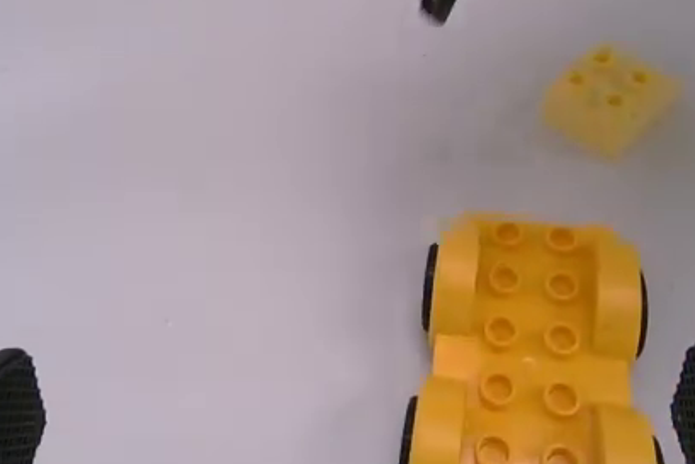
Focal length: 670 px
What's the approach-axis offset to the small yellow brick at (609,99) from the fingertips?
About 15.2 centimeters

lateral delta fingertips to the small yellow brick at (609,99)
Right by 9.1 centimeters

